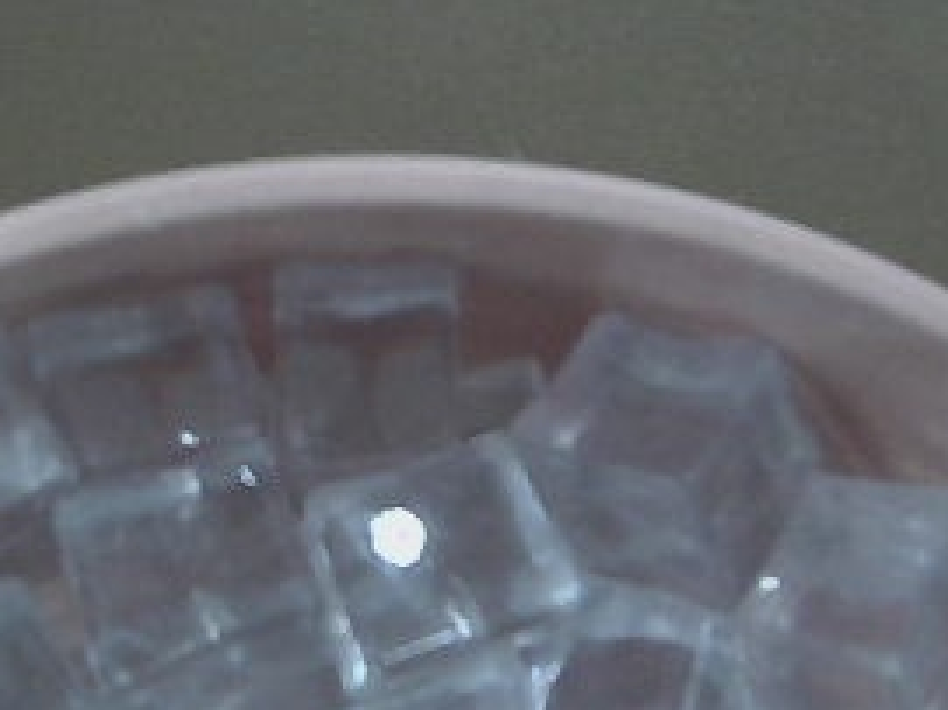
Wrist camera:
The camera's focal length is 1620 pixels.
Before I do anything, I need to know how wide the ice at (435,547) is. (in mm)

24mm

